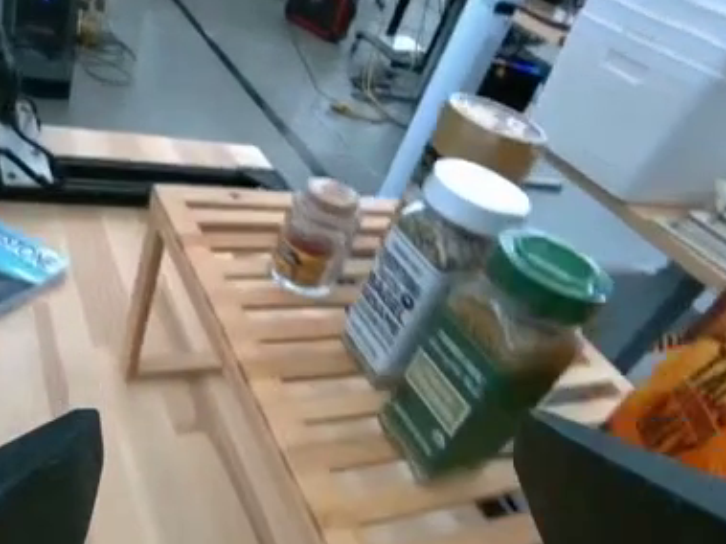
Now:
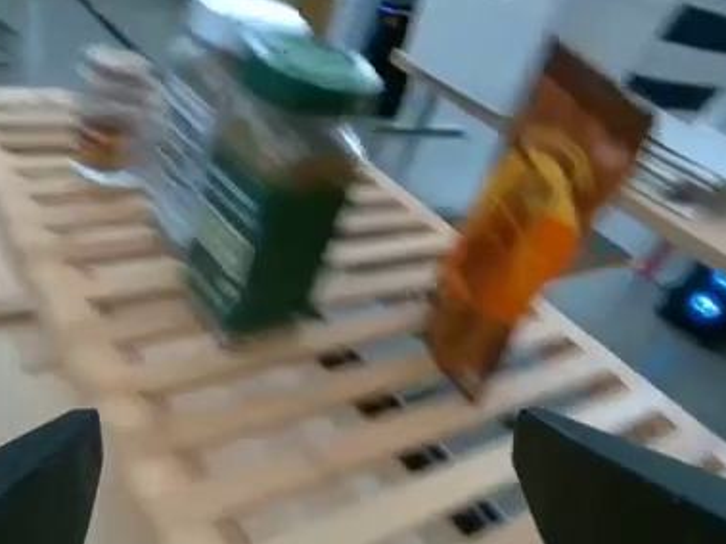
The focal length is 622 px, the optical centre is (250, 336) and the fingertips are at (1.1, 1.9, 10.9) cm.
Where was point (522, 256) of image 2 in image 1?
[719, 450]
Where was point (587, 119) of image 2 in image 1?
out of view
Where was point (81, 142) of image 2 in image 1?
[286, 258]
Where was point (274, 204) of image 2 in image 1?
[501, 382]
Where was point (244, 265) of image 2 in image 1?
[455, 419]
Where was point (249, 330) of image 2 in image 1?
[445, 469]
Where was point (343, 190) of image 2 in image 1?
[560, 372]
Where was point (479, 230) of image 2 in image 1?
[664, 402]
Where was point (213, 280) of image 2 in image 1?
[422, 424]
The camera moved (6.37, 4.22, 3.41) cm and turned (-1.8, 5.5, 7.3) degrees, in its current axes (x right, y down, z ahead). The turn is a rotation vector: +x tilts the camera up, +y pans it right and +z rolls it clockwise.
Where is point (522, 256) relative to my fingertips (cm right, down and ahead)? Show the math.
Same point in image 1: (719, 450)
Lens distortion: small
With the camera's turn undone = (719, 450) rotated by (1.8, -5.5, -7.3) degrees = (639, 371)
Disparity in x = 639 - 522 = 117 px
Pixels from centre = 639 - 250 = 389 px
Depth = (focal length * move right - pixels from centre * move ahead) / disparity = (622 * 6.37 - 389 * 3.41) / 117 = (3962.14 - 1326.49) / 117 = 2635.65 / 117 = 22.5 cm
Right of the camera = (x - centre x) * depth / focal length = (522 - 250) * 22.5 / 622 = 9.8 cm
Down from the camera = (y - centre y) * depth / focal length = (256 - 336) * 22.5 / 622 = -2.9 cm
From the fingertips = (right, down, depth) - fingertips = (9.8, -2.9, 22.5) - (1.1, 1.9, 10.9) = (8.7, -4.8, 11.6) cm
Would the fingertips close on that exact spot? no
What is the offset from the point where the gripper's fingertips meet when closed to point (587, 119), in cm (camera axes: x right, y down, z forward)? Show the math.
Same point in image 1: out of view, so can't triangulate
Depth by eye ~ 20.7 cm
Right of the camera = (x - centre x) * depth / focal length = (587 - 250) * 20.7 / 622 = 11.2 cm
Down from the camera = (y - centre y) * depth / focal length = (119 - 336) * 20.7 / 622 = -7.2 cm
From the fingertips = (right, down, depth) - fingertips = (11.2, -7.2, 20.7) - (1.1, 1.9, 10.9) = (10.1, -9.1, 9.8) cm
Would the fingertips close on that exact spot? no
